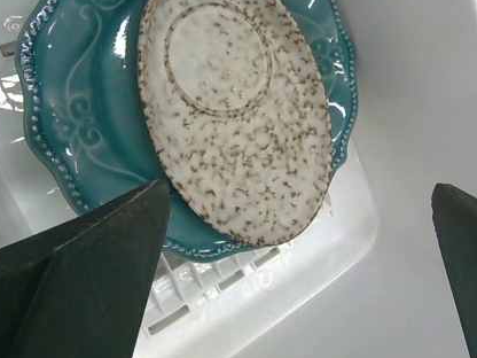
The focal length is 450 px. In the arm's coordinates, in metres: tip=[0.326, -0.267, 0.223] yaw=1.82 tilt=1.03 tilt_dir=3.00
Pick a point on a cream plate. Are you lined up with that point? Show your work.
Cream plate: pixel (235, 104)
Going straight down, the gripper lands at: (189, 177)
Offset right in the image ≈ 0.027 m
Offset up in the image ≈ 0.043 m
Image right, in the arm's axes = (cos(yaw), sin(yaw)) = (cos(1.82), sin(1.82)) = (-0.247, 0.969)
Image up, in the arm's axes = (-sin(yaw), cos(yaw)) = (-0.969, -0.247)
Move = offset right × image right + offset up × image up = 0.027 × (-0.247, 0.969) + 0.043 × (-0.969, -0.247) = (-0.048, 0.016) m
Goal = tip + move = (0.326, -0.267) + (-0.048, 0.016) = (0.278, -0.251) m
Length of the move = √((-0.048)² + 0.016²) = 0.051 m
Lined up (within 0.02 m)? 0.051 ≥ 0.02, so no
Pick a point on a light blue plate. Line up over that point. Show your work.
Light blue plate: pixel (77, 56)
Going straight down, the gripper lands at: (189, 177)
Offset right in the image ≈ -0.057 m
Offset up in the image ≈ 0.062 m
Image right, in the arm's axes = (cos(yaw), sin(yaw)) = (cos(1.82), sin(1.82)) = (-0.247, 0.969)
Image up, in the arm's axes = (-sin(yaw), cos(yaw)) = (-0.969, -0.247)
Move = offset right × image right + offset up × image up = -0.057 × (-0.247, 0.969) + 0.062 × (-0.969, -0.247) = (-0.046, -0.071) m
Goal = tip + move = (0.326, -0.267) + (-0.046, -0.071) = (0.280, -0.338) m
Length of the move = √((-0.046)² + (-0.071)²) = 0.085 m
Lined up before moving (within 0.02 m)? 0.085 ≥ 0.02, so no
